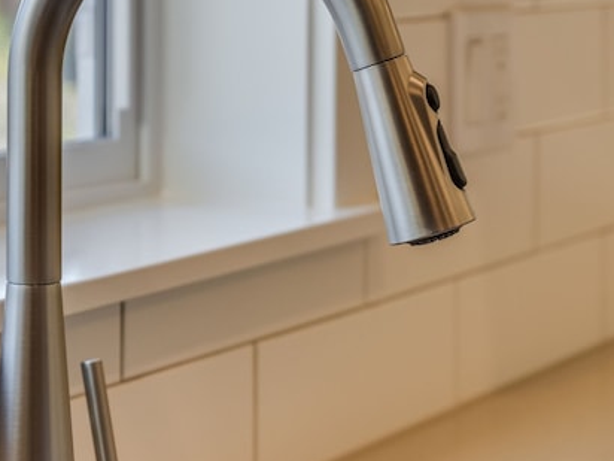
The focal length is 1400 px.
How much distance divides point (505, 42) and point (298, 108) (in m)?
0.29

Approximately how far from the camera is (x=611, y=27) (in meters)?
1.56

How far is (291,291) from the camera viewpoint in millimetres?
1130

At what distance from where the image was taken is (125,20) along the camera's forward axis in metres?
1.23

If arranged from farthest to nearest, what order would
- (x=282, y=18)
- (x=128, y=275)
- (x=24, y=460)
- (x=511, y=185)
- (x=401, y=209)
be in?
(x=511, y=185) → (x=282, y=18) → (x=128, y=275) → (x=24, y=460) → (x=401, y=209)

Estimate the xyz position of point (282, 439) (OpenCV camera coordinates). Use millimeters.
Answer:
(-20, 169, 1135)

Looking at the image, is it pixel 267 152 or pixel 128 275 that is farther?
pixel 267 152

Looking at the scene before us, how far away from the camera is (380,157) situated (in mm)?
652

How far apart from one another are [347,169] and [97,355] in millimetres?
304

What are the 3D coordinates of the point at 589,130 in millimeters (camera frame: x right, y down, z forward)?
(307, -109, 1535)

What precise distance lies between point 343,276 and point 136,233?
0.20m

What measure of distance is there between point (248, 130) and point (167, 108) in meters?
0.09

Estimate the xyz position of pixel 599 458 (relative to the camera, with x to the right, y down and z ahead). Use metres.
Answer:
(0.25, 0.19, 1.19)

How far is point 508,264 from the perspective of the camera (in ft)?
4.63

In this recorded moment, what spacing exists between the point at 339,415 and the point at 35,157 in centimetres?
52

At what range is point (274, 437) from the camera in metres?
1.13

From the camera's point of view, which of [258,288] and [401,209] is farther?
[258,288]

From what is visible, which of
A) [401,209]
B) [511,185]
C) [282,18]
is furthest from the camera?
[511,185]

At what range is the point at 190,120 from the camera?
48.8 inches

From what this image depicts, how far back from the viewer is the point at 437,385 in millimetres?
1315

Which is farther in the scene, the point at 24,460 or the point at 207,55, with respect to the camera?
the point at 207,55

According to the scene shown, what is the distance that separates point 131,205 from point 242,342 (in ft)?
0.65

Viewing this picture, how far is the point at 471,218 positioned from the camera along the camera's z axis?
657 millimetres
